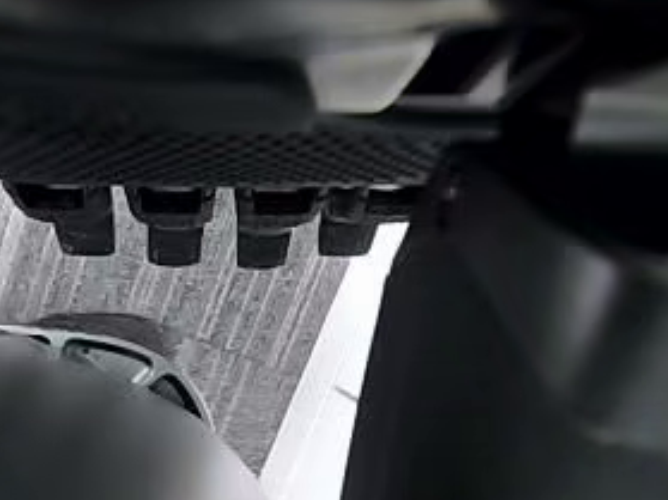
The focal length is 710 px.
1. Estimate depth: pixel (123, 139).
Around 0.07 m.
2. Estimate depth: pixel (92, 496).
Around 0.08 m.
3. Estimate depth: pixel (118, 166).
Around 0.07 m.
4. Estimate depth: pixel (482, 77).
Around 0.06 m.
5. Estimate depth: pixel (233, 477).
Around 0.09 m.
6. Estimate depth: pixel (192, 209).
Around 0.11 m.
